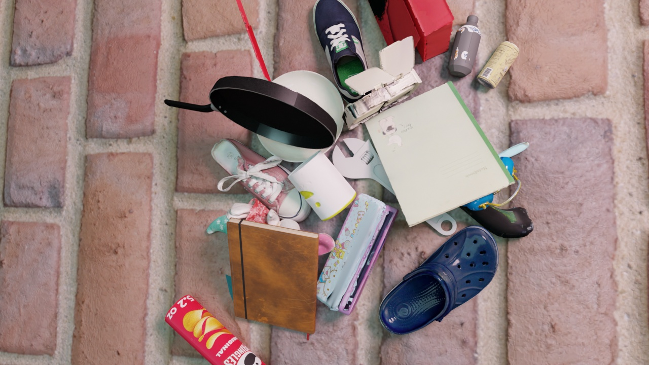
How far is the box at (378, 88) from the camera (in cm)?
80.1
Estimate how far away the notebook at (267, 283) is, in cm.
85.0
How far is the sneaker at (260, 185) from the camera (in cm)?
90.2
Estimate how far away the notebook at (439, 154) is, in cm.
81.9
